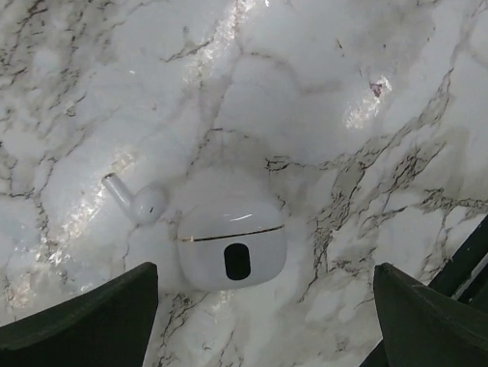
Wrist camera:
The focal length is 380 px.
Where's the white earbud @ column 143, row 207 relative to the claw, left or right?
A. right
B. left
-> B
How much more must the gripper move forward for its fingers to be level with the white earbud @ column 143, row 207?
A. 2.7cm
B. 4.0cm
C. 1.8cm
-> B
how far ahead of the gripper tips is the charging case @ column 231, row 239 along its axis
A. 2.9cm
B. 0.6cm
C. 1.4cm
D. 6.3cm
-> A
Measure the sideways offset of the charging case @ column 231, row 239 from the jaws. Measure in centimeters.
-> left: 1.8cm
